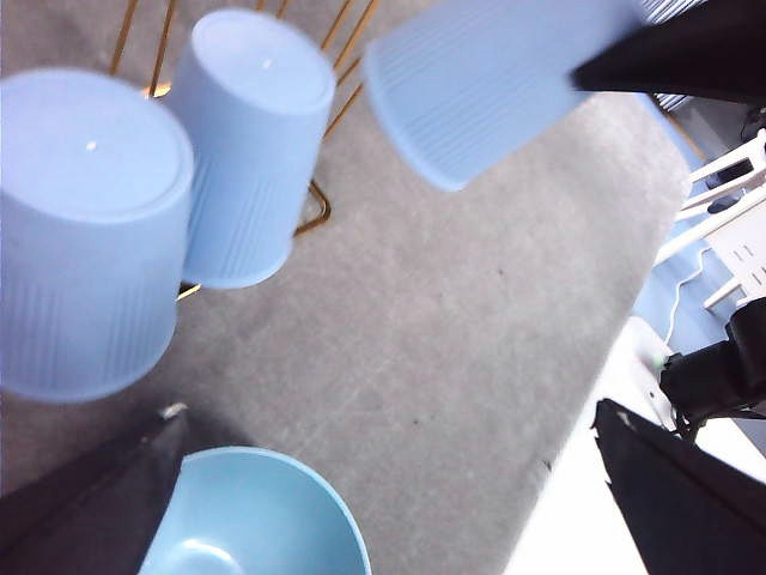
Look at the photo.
estimated depth of the cup at (97, 158)	15.6 cm
sideways alignment to the blue bowl at (248, 512)	6.8 cm left
TCP lateral offset to the cup at (97, 158)	8.5 cm left
gripper-frame up/down to the cup at (97, 158)	5.1 cm up
